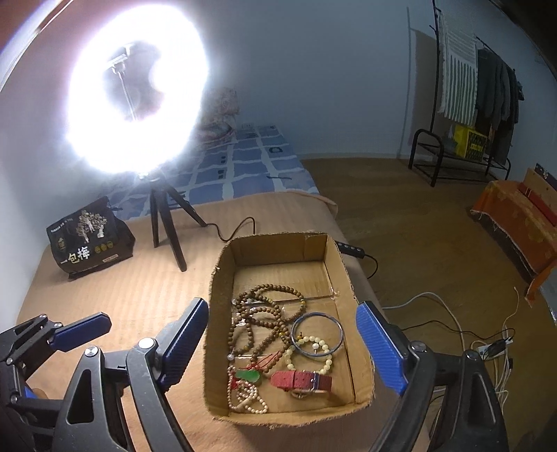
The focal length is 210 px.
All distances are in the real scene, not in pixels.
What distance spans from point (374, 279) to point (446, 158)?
175.5cm

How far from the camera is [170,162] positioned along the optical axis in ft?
2.963

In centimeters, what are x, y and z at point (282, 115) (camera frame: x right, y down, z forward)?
(1.2, -92.7, 138.6)

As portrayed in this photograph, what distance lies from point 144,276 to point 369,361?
41.5cm

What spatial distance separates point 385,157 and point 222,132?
1.466m

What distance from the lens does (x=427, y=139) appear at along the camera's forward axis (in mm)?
1406

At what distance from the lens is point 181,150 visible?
0.960 metres

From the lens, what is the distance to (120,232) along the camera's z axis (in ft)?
1.242

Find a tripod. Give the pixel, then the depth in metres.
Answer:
(167, 223), 0.354 metres

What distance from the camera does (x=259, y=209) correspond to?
1.674ft

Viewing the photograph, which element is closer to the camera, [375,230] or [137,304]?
[137,304]

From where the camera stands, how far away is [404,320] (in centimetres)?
59.0

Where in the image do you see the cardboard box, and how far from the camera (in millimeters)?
[348,289], 262 millimeters

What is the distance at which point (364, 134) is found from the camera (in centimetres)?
153.8

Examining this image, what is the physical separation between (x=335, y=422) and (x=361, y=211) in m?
1.017

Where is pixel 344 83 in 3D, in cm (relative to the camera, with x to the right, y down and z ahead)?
(48.3, -119.4, 124.0)

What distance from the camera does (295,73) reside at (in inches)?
46.19

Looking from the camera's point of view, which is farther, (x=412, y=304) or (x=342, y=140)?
(x=342, y=140)
